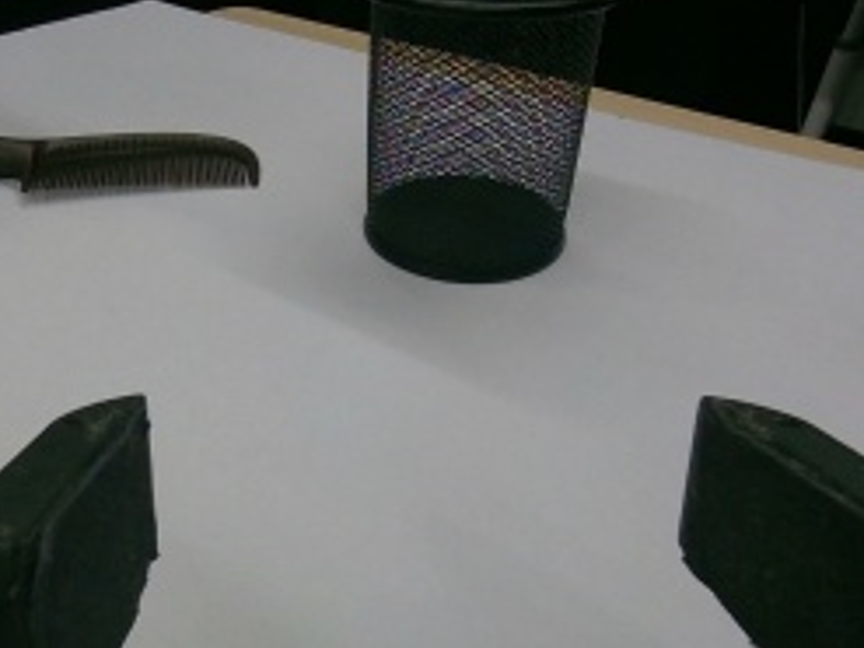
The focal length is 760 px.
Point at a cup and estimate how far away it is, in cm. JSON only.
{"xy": [484, 40], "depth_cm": 23.3}
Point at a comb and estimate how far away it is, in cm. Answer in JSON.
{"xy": [113, 159], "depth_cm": 35.2}
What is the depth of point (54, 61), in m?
0.487
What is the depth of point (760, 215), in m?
0.333
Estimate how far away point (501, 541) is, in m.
0.197
